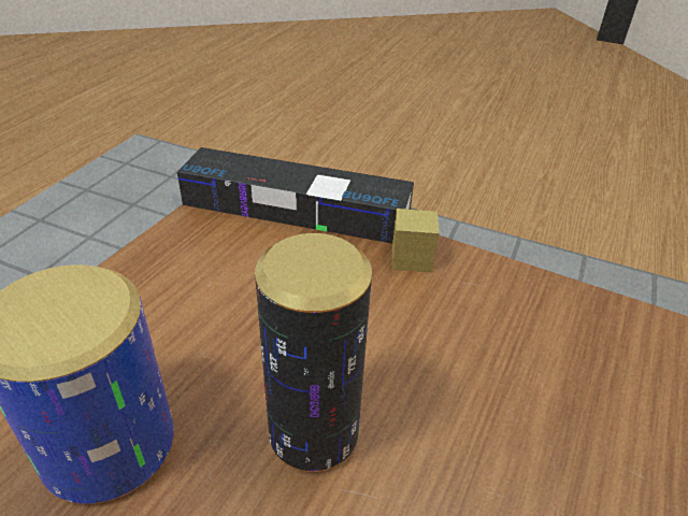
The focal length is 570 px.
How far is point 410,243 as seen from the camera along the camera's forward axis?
443mm

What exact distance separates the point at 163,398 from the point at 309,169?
0.261 metres

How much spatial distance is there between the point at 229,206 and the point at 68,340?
0.900ft

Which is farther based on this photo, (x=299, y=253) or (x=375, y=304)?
(x=375, y=304)

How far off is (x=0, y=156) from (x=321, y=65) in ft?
4.602

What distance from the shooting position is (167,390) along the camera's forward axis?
0.362m

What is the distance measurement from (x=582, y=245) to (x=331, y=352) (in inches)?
60.89

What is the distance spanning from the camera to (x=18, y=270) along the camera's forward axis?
1.468 feet

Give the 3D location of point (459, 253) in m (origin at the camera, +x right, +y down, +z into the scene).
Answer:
(0.098, -0.004, 0.481)

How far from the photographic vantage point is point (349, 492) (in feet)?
1.027

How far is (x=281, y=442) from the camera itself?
310 millimetres

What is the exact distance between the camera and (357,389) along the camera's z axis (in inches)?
11.50

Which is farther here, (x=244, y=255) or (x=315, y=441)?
(x=244, y=255)

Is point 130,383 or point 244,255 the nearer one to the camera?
point 130,383

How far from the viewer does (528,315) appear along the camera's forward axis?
1.396 feet

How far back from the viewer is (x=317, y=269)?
253 millimetres

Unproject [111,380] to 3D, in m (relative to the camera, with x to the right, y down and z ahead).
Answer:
(-0.105, 0.055, 0.256)

